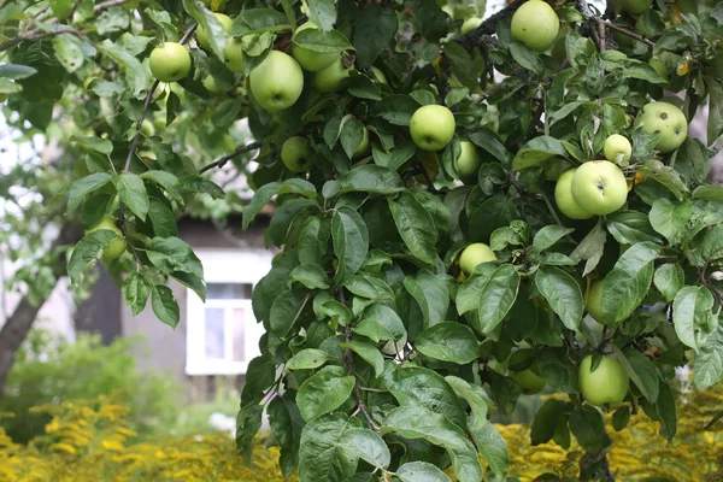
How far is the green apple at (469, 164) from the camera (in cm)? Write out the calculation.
Endpoints: (470, 141), (462, 182)
Physical span ≈ 7.5 cm
Apparent span = √((470 - 462)² + (182 - 141)²) = 42 px
Focal length ≈ 820 px
Depth = focal length · physical span / apparent span = 820 · 7.5 / 42 = 146.4 cm
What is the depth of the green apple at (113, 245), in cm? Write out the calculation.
Endpoints: (99, 221), (119, 257)
Physical span ≈ 7.1 cm
Apparent span = √((119 - 99)² + (257 - 221)²) = 41 px
Depth = focal length · physical span / apparent span = 820 · 7.1 / 41 = 142.0 cm
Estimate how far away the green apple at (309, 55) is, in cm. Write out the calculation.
Endpoints: (297, 27), (326, 68)
Physical span ≈ 8.4 cm
Apparent span = √((326 - 297)² + (68 - 27)²) = 50 px
Depth = focal length · physical span / apparent span = 820 · 8.4 / 50 = 137.8 cm
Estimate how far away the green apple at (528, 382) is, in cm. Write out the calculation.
Endpoints: (512, 379), (543, 379)
Physical span ≈ 6.7 cm
Apparent span = 543 - 512 = 31 px
Depth = focal length · physical span / apparent span = 820 · 6.7 / 31 = 177.2 cm
